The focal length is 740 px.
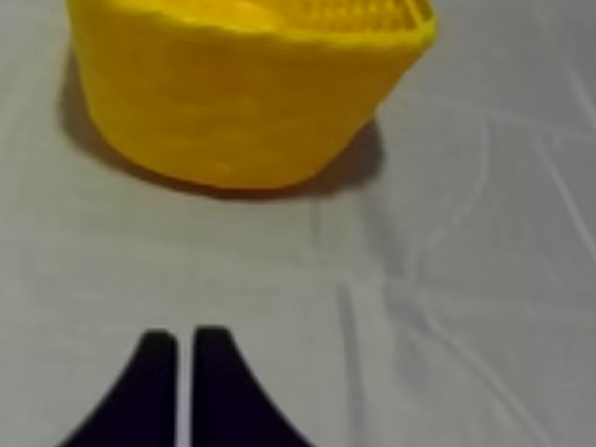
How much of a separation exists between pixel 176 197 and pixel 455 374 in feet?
0.523

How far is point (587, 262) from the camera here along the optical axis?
1.383ft

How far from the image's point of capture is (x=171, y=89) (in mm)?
309

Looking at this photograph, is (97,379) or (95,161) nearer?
(97,379)

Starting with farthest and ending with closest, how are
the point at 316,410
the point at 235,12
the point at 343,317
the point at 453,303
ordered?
1. the point at 235,12
2. the point at 453,303
3. the point at 343,317
4. the point at 316,410

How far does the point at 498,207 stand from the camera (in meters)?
0.429

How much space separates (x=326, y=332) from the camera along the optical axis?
1.087ft

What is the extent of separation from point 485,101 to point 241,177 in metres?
0.227

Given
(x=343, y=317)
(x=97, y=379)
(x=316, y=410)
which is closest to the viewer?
(x=97, y=379)

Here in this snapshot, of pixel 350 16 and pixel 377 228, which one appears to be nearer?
pixel 377 228

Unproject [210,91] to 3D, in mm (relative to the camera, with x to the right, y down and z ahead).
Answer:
(-37, -56, 310)

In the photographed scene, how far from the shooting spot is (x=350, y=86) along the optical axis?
1.056 feet

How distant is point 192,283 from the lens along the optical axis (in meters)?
0.328

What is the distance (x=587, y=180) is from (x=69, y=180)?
0.340m

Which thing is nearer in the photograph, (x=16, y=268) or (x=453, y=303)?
(x=16, y=268)

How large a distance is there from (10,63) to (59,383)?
0.208 meters

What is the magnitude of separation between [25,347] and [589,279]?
31.2 cm

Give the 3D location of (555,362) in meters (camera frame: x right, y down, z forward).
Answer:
(0.134, 0.071, 0.359)

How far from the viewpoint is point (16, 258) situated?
0.306m

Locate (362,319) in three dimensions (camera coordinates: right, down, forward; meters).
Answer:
(0.030, 0.045, 0.343)

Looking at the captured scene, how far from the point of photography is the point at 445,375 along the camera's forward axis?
33.4 cm

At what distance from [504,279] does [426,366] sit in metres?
0.084

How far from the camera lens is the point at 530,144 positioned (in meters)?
0.488
